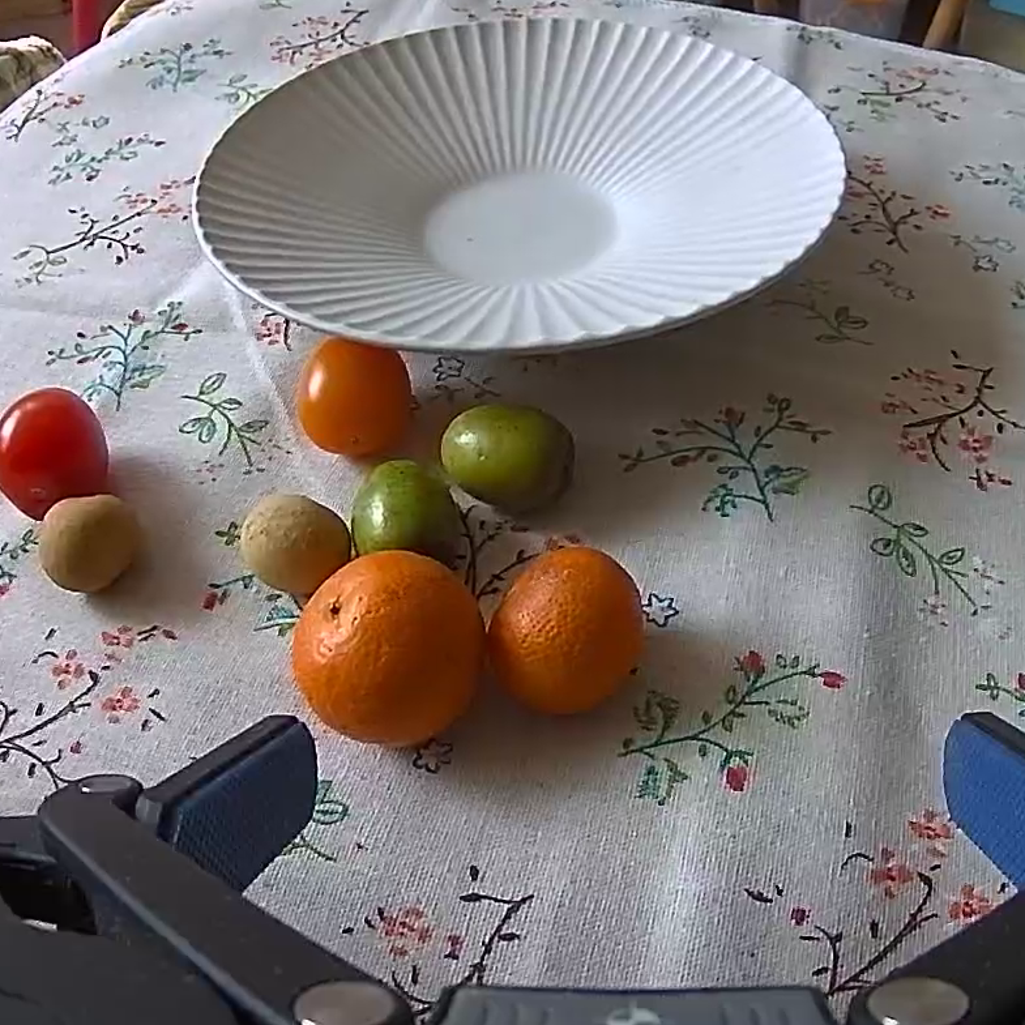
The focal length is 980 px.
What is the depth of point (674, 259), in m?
0.286
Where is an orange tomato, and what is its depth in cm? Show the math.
Location: (354, 394)
Opposite edges: (293, 388), (413, 416)
Apparent span = √((413 − 293)² + (416 − 388)²) = 123 px
Actual span ≈ 3.3 cm
Depth = focal length × actual span / apparent span = 980 × 3.3 / 123 = 26.3 cm
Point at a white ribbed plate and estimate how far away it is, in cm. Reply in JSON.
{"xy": [325, 183], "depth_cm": 30.9}
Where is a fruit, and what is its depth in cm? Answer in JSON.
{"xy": [568, 632], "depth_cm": 19.4}
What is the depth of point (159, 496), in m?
0.246
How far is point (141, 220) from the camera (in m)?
0.328
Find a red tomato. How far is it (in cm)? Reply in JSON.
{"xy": [46, 448], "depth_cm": 22.4}
